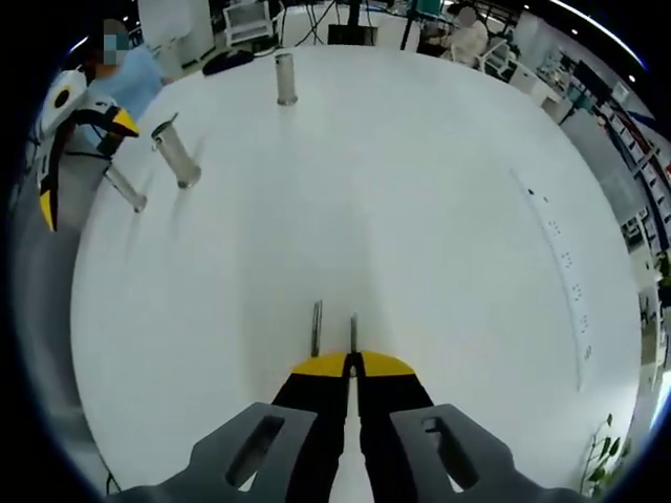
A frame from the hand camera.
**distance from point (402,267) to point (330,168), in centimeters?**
9.9

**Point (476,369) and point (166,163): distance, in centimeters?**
34.5

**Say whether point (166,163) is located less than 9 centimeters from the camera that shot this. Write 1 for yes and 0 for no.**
0

